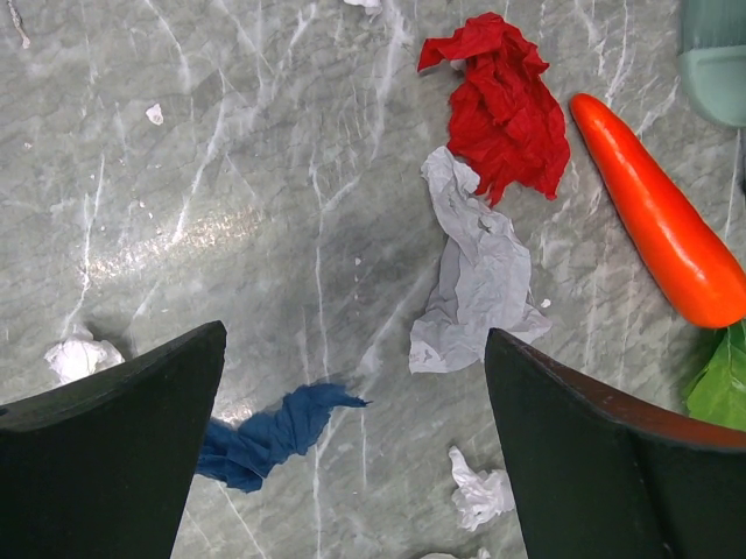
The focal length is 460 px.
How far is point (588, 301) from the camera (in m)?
0.30
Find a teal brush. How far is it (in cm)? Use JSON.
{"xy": [713, 23], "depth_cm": 30.5}
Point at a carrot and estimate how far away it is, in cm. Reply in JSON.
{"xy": [695, 270], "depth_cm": 27.8}
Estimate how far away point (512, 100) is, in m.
0.25
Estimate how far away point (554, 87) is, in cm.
28.7
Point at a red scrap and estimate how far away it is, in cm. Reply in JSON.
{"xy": [506, 127], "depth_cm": 24.9}
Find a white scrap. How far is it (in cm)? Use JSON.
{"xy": [76, 358], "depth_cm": 22.3}
